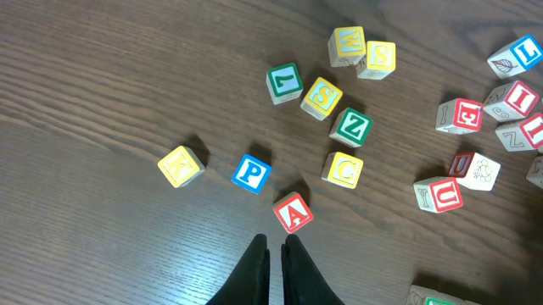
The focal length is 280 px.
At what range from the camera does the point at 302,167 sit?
30.2cm

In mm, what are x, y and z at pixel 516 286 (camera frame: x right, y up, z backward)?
(271, -150, -305)

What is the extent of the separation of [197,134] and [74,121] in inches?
5.20

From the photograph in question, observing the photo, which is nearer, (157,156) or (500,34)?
(157,156)

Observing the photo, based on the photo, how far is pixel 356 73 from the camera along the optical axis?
312mm

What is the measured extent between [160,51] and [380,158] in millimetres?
271

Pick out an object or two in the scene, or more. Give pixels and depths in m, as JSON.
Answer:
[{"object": "yellow cube", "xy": [181, 165], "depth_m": 0.265}]

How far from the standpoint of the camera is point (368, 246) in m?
0.299

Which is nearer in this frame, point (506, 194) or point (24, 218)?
point (24, 218)

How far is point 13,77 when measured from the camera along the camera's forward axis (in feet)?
0.961

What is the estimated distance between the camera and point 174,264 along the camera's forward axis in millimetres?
288

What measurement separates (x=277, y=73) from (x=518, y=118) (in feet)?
0.865

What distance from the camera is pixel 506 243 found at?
1.009 ft

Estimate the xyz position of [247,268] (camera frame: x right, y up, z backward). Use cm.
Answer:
(-0.7, -2.9, -6.9)

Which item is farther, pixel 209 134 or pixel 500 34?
pixel 500 34

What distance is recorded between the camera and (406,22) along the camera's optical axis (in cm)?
32.0

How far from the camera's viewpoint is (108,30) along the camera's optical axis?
30.2 centimetres

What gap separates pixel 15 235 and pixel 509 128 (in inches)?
21.06
